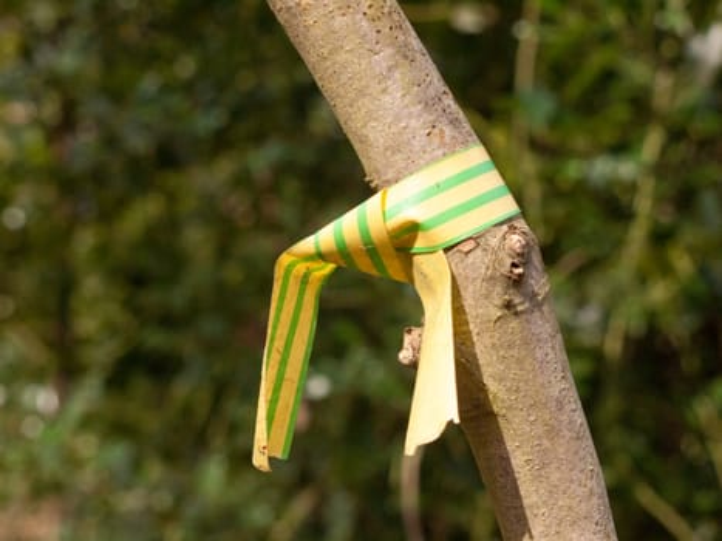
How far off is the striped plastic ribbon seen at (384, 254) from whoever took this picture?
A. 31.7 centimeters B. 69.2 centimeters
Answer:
B
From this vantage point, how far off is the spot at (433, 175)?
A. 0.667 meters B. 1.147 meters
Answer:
A
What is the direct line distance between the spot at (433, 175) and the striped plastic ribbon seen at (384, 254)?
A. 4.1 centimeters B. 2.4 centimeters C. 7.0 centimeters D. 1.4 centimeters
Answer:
A
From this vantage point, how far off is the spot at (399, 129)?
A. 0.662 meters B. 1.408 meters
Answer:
A
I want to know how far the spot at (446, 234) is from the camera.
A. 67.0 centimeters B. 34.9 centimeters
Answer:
A
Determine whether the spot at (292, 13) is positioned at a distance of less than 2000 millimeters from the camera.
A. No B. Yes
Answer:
B
